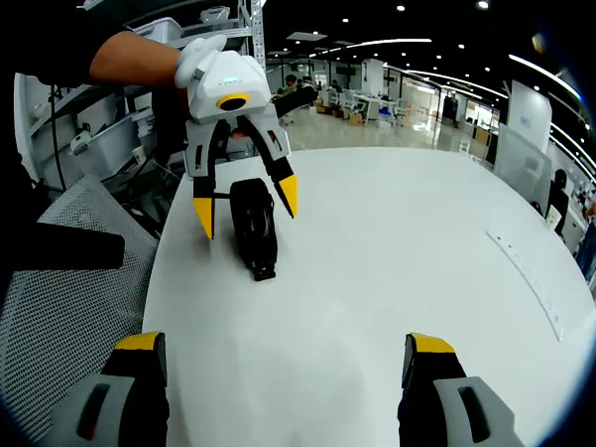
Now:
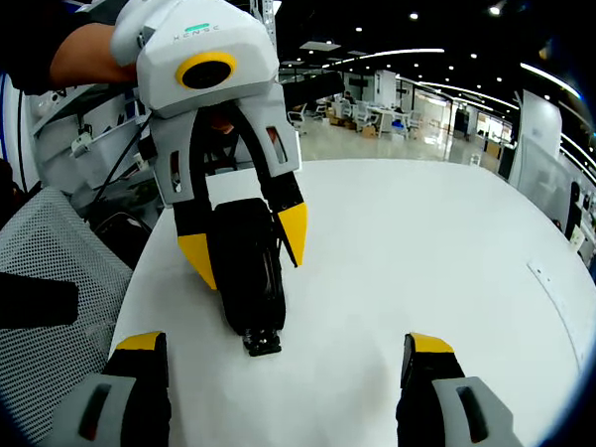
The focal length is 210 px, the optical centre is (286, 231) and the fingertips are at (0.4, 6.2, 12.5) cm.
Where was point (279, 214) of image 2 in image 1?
[279, 182]
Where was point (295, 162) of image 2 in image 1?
[286, 151]
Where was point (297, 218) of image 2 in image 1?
[290, 184]
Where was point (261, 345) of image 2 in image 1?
[262, 271]
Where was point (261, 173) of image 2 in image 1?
[265, 158]
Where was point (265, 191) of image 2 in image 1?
[268, 169]
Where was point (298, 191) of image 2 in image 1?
[289, 168]
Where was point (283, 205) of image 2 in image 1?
[281, 177]
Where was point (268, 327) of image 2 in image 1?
[266, 259]
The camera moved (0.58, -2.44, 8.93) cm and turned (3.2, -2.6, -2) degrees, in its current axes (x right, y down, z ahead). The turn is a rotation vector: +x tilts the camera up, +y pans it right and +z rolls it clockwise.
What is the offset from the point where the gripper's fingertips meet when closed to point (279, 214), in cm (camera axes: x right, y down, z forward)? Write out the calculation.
In image 1: (279, 182)
Lens distortion: too large to triangulate
Depth ≈ 13.8 cm
Right of the camera = (x - centre x) * depth / focal length = (279 - 286) * 13.8 / 210 = -0.5 cm
Down from the camera = (y - centre y) * depth / focal length = (214 - 231) * 13.8 / 210 = -1.1 cm
Offset = (right, down, depth) - fingertips = (-0.5, -1.1, 13.8) - (0.4, 6.2, 12.5) = (-0.9, -7.3, 1.3) cm
Is that point where the fingertips would close? no
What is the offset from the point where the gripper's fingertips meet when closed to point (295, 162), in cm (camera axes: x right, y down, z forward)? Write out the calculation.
In image 1: (286, 151)
Lens distortion: small
Without the rotation = (286, 151) rotated by (-3.2, 2.6, 2) degrees = (298, 164)
Shift in x = 298 - 295 = 3 px, too small to triangulate
Depth ≈ 13.2 cm
Right of the camera ≈ 0.6 cm
Down from the camera ≈ -4.5 cm
Offset = (right, down, depth) - fingertips = (0.6, -4.5, 13.2) - (0.4, 6.2, 12.5) = (0.2, -10.7, 0.7) cm
Is that point where the fingertips would close? no
